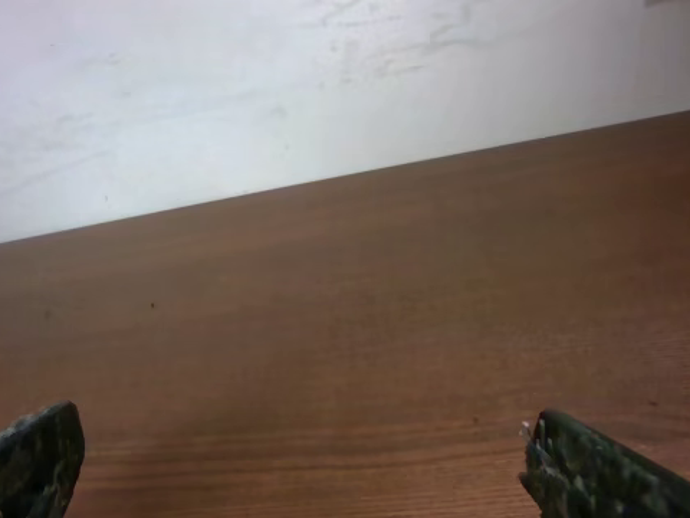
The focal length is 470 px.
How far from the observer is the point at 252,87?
1.815 ft

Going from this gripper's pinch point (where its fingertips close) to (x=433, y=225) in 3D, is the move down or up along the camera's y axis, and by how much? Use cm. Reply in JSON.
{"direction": "up", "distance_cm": 6.8}

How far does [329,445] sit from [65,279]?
1.315 ft

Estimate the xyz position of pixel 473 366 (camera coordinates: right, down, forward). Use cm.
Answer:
(8.3, 7.0, 31.1)

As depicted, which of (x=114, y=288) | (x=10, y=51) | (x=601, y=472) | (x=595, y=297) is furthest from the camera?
(x=10, y=51)

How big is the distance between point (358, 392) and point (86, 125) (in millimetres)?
497

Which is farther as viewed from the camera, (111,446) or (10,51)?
(10,51)

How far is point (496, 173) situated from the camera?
0.54 metres

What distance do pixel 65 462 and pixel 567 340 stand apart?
1.003 ft

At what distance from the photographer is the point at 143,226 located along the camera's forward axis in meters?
0.60

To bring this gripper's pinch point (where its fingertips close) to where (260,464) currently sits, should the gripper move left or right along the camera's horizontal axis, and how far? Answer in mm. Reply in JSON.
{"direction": "left", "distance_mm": 43}

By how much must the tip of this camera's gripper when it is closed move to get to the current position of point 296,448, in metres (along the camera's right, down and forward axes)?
(-0.022, 0.080, 0.186)

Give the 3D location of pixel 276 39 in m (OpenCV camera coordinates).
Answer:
(-0.078, -0.250, 0.526)

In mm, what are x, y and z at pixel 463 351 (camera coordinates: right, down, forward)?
(80, 63, 323)

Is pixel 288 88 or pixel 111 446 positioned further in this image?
pixel 288 88

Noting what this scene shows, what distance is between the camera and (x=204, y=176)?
612mm

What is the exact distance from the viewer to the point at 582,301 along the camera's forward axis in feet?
1.13

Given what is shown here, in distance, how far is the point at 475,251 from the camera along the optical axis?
420 millimetres

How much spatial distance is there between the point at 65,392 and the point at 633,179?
54.9 cm

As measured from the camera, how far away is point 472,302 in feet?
1.19

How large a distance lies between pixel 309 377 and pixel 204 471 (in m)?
0.09

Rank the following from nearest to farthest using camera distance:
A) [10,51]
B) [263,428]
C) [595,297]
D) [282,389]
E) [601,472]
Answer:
[601,472]
[263,428]
[282,389]
[595,297]
[10,51]

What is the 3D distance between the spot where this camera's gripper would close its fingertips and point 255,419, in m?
0.23

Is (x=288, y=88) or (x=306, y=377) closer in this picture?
(x=306, y=377)

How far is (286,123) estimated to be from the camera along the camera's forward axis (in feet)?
1.90

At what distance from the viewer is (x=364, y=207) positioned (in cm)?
52.5

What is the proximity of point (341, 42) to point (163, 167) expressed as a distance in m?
0.28
